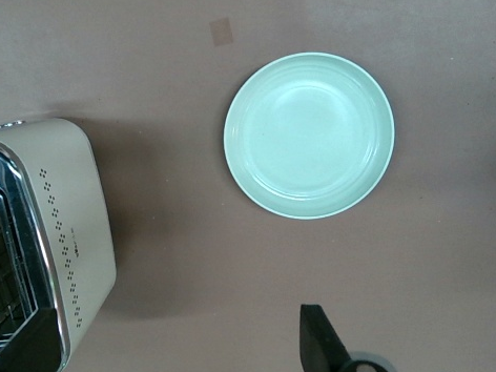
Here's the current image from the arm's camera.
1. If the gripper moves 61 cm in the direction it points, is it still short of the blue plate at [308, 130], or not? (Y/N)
N
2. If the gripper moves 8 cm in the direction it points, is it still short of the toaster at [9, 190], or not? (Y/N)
Y
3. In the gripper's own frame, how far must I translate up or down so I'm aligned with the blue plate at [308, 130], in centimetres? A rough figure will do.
7 up
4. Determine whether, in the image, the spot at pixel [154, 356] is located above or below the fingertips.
below
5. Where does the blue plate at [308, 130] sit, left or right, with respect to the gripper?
right
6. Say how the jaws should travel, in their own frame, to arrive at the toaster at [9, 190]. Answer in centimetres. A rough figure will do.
16 left, 2 up, 19 forward
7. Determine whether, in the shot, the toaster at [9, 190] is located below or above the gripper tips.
above
